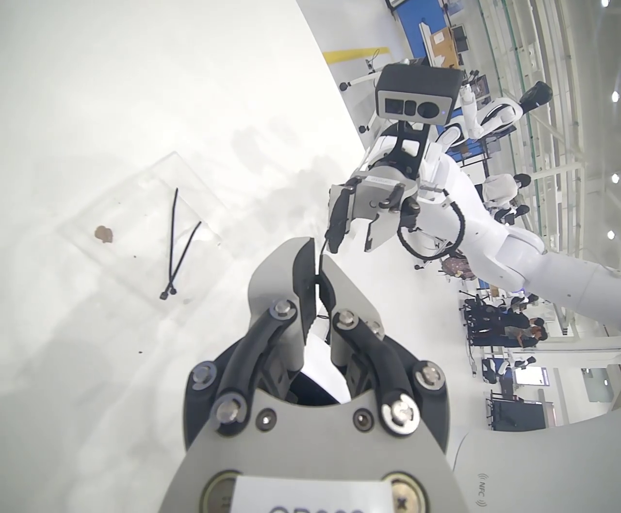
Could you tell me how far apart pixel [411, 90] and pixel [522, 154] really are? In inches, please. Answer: 251
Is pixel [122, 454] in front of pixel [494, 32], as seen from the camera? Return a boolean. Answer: True
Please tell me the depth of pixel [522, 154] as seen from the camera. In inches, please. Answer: 179
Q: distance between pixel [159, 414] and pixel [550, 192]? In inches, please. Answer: 263
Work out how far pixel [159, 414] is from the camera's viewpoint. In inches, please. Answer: 7
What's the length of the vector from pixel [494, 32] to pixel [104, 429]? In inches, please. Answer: 260
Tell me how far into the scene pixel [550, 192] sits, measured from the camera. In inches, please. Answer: 175
